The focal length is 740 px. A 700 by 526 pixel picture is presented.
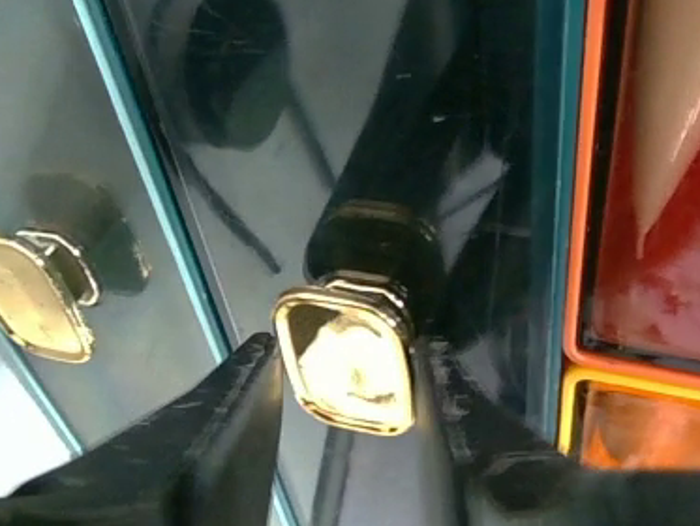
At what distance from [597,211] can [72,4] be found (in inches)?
3.65

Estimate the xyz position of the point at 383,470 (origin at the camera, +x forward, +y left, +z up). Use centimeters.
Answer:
(18.9, -0.9, -5.3)

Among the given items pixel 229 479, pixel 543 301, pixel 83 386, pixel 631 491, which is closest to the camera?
pixel 631 491

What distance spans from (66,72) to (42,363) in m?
0.11

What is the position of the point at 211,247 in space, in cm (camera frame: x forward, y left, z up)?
(15.3, 2.9, 0.3)

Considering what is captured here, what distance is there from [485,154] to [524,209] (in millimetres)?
11

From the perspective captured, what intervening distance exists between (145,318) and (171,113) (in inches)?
2.55

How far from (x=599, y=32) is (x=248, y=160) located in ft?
0.21

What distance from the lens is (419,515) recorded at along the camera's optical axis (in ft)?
0.65

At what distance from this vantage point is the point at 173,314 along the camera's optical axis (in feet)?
0.57

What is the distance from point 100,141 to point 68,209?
0.99 inches

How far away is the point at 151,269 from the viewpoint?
166 mm

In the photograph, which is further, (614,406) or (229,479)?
(614,406)

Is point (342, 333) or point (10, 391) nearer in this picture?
point (342, 333)

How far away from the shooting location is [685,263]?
0.11 metres

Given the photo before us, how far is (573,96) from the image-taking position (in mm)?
101

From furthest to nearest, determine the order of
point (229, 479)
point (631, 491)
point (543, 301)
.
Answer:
point (543, 301) > point (229, 479) > point (631, 491)

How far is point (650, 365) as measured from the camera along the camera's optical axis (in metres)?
0.13

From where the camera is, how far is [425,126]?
11.4cm

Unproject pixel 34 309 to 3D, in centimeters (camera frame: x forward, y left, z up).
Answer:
(17.2, 7.3, -1.1)

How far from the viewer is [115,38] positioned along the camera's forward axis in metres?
0.13

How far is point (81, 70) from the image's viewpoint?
0.439 feet

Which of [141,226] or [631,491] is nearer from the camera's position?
[631,491]
